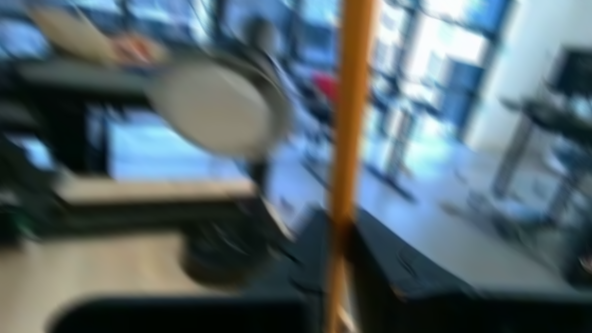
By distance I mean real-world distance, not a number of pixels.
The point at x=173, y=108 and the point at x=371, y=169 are 3.43 m apart.
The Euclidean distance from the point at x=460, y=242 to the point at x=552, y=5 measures 3.61 m.
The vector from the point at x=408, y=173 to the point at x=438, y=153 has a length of 1.28 m.
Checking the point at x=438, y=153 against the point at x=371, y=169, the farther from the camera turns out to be the point at x=438, y=153.
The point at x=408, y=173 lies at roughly 3.73 m from the camera.
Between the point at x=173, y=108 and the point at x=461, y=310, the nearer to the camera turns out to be the point at x=461, y=310.
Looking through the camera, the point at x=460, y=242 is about 2.52 m away.
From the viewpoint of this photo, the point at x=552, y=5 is 4.14 m away.
